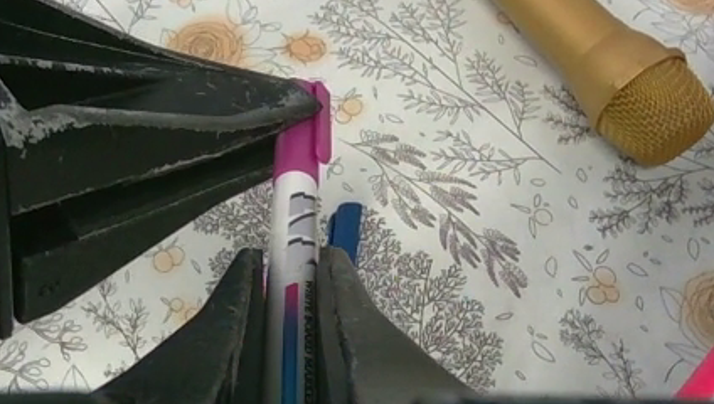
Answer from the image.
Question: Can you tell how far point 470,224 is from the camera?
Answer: roughly 339 mm

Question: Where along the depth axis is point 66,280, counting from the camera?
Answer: roughly 153 mm

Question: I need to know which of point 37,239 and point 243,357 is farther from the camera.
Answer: point 37,239

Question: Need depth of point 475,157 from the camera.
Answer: roughly 355 mm

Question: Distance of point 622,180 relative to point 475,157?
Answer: roughly 67 mm

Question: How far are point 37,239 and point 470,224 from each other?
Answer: roughly 227 mm

